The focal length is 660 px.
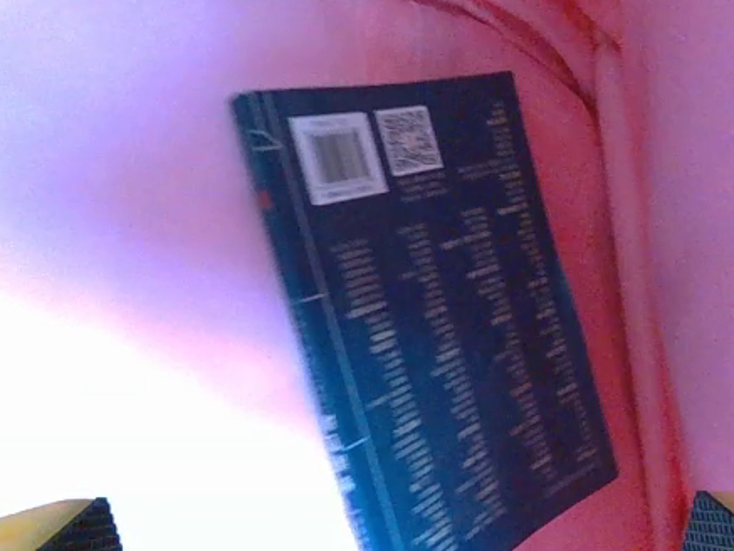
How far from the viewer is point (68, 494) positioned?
19.7cm

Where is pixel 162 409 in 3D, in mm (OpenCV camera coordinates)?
(-67, 44, 217)

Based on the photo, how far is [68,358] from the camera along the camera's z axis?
0.203 m

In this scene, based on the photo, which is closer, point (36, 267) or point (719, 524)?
point (719, 524)

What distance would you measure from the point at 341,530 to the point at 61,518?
175 millimetres

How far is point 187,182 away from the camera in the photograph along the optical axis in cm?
23.6

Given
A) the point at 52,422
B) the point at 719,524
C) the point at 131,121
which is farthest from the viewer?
the point at 131,121

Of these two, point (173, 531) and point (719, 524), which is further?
point (173, 531)

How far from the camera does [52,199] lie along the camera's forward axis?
209 mm

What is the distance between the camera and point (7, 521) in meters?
0.082

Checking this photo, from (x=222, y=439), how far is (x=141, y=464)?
0.092 feet

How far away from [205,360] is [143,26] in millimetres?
122

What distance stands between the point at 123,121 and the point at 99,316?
2.67 inches

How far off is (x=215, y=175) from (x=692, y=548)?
198 millimetres

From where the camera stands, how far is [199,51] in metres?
0.248

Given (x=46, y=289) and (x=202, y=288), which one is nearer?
(x=46, y=289)

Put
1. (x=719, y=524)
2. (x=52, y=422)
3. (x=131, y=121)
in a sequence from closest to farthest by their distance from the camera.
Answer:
(x=719, y=524)
(x=52, y=422)
(x=131, y=121)

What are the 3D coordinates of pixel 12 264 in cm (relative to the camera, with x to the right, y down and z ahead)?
(-10.6, -0.3, 19.9)

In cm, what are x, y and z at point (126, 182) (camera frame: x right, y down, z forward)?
(-8.1, -3.1, 22.4)

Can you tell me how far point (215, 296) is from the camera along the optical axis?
0.768 feet

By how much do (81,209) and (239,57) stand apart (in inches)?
3.46

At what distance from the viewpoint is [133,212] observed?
223mm

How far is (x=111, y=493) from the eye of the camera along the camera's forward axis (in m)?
0.204
